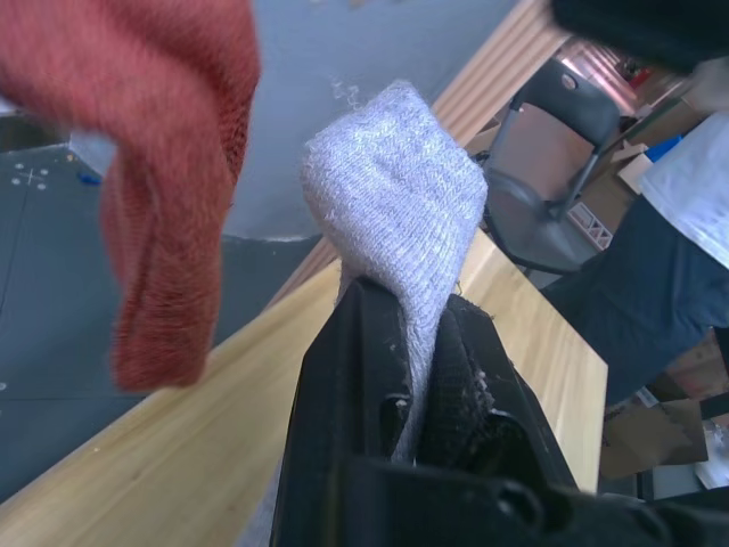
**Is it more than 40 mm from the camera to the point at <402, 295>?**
yep

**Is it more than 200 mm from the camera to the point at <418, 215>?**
nope

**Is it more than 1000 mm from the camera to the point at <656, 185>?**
nope

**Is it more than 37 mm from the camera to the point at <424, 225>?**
yep

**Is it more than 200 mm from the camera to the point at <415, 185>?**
nope

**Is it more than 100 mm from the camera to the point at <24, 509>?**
yep

